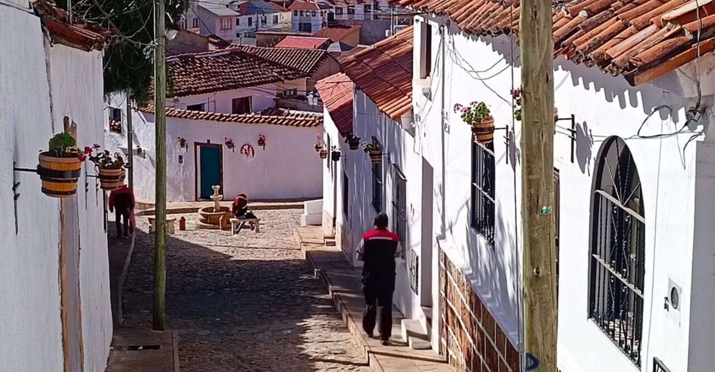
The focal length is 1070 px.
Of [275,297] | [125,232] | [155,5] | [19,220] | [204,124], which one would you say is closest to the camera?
[19,220]

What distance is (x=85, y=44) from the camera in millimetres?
8484

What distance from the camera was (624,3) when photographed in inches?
251

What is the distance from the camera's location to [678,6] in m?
5.47

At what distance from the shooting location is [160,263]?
1369 cm

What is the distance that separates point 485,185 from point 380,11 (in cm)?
499

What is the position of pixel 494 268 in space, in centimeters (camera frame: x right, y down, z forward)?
(121, 73, 951)

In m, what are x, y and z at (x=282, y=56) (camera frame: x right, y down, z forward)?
(-2.61, -4.53, 37.34)

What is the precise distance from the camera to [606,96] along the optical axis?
6.41 meters

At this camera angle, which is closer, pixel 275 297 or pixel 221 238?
pixel 275 297

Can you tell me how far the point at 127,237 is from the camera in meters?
20.9

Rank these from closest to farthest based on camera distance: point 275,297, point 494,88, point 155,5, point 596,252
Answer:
point 596,252, point 494,88, point 155,5, point 275,297

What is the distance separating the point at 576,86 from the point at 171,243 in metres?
16.2

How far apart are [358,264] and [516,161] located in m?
10.6

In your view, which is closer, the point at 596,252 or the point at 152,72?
the point at 596,252

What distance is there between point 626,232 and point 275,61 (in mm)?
30317

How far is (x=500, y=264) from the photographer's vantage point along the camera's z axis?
924 cm

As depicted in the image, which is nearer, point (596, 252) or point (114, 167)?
point (596, 252)

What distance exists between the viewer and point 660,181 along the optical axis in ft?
18.2

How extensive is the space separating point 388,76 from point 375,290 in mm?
4280

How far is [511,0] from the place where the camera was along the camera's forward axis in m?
7.97

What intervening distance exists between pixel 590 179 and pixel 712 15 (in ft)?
6.66

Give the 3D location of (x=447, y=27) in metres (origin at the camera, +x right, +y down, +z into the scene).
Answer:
(0.95, -1.66, 11.24)
